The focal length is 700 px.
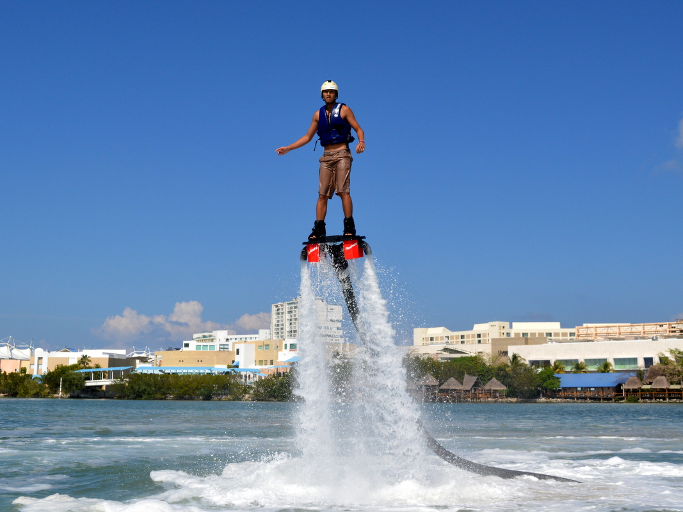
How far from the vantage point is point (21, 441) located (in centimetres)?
3027

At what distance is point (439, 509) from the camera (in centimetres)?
1332

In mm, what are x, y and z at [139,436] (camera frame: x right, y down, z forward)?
(-10158, 9054, 35250)

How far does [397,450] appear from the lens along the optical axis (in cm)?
1459

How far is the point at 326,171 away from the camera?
40.2ft

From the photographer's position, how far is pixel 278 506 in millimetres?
13798

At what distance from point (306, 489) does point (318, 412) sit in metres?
1.97

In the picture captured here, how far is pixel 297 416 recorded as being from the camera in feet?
50.5

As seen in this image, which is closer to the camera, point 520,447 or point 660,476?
point 660,476

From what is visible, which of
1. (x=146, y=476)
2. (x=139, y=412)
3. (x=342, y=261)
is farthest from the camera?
(x=139, y=412)

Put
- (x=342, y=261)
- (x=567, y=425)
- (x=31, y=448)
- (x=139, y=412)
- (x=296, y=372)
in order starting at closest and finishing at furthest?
(x=342, y=261) < (x=296, y=372) < (x=31, y=448) < (x=567, y=425) < (x=139, y=412)

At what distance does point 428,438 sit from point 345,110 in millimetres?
6837

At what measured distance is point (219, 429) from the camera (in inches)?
1687

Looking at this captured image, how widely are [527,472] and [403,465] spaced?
10.3ft

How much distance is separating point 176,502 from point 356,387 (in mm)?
4362

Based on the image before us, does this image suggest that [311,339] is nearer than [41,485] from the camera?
Yes

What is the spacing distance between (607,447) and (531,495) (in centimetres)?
1451

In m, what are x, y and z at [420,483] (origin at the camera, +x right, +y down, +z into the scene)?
(1.73, 5.00, 15.29)

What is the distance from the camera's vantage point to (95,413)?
68819 millimetres

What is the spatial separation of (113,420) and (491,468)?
43.0 metres

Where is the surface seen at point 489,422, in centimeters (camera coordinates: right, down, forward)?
(1100, 1240, 5172)

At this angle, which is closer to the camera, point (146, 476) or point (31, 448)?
point (146, 476)

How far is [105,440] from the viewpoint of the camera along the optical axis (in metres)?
31.6
